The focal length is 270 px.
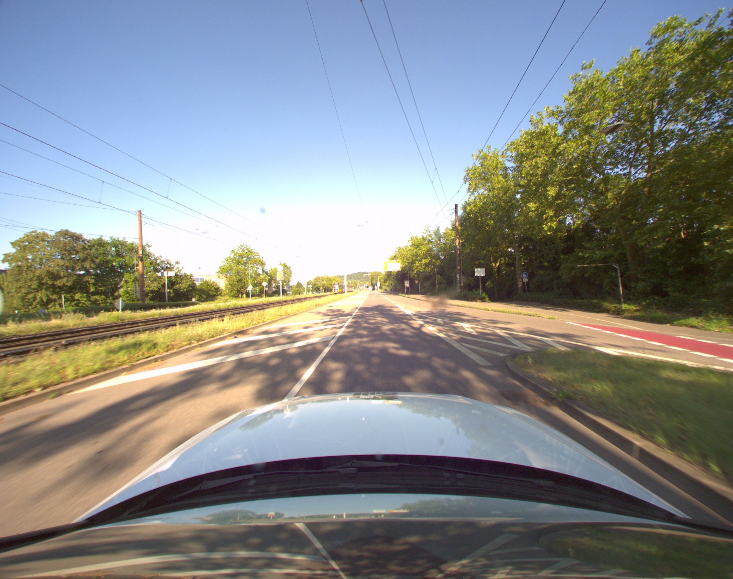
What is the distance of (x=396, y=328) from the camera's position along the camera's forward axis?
34.1ft

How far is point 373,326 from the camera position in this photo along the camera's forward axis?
11137 millimetres

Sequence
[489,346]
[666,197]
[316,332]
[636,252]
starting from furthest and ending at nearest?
[636,252], [666,197], [316,332], [489,346]

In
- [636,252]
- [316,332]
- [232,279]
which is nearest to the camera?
[316,332]

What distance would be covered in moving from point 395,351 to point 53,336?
1326cm

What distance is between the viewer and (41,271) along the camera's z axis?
35.0m

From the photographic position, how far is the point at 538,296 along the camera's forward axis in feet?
82.0

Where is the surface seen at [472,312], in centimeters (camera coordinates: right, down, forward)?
(649, 154, 1759)

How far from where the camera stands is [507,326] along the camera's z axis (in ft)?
36.7

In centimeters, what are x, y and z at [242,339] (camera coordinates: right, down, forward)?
(-401, 160, 852)

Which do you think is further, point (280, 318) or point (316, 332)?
point (280, 318)

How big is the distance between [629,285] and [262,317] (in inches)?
838

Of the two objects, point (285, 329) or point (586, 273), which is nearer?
point (285, 329)

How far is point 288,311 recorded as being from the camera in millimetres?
16095

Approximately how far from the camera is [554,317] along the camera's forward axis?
563 inches

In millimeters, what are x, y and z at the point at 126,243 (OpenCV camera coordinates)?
(-43268, -7747, 48456)

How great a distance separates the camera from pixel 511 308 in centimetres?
1865

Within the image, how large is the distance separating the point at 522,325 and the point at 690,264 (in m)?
11.9

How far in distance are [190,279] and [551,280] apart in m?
59.9

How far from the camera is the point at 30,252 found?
1421 inches

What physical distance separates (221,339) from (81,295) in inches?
1901

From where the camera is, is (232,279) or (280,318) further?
(232,279)

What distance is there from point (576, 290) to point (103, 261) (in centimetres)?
6319
